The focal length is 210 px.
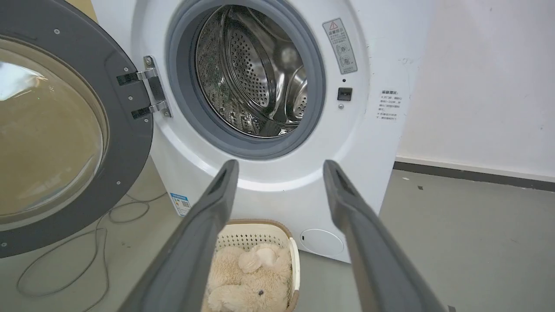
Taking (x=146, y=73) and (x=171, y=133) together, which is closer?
(x=146, y=73)

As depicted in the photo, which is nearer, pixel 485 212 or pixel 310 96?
pixel 310 96

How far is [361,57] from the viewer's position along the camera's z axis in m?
0.318

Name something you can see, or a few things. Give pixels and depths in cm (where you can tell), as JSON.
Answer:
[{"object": "cable", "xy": [65, 260]}, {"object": "cream laundry basket", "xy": [295, 255], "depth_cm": 44.8}, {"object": "beige plush toy", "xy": [247, 281], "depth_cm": 44.8}, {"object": "white washing machine", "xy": [368, 143], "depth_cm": 36.8}, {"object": "pale wall", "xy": [485, 78], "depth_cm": 63.9}]

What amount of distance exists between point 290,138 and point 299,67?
1.248 feet

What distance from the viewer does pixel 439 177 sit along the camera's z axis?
0.870 metres

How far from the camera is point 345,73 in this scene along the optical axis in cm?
34.0

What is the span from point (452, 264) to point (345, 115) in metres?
0.564

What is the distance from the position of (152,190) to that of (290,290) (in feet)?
2.516

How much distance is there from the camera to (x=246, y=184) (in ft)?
1.781

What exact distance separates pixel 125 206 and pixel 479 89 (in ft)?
4.431

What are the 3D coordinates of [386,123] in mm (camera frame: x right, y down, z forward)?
(177, -51, 339)

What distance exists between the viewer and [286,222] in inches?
21.86

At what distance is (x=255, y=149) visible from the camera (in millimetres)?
493

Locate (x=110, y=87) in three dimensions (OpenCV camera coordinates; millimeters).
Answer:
(-320, -130, 404)

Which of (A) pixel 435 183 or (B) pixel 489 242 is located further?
(A) pixel 435 183

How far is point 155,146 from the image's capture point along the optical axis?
1.897 ft

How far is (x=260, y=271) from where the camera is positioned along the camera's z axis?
1.514ft
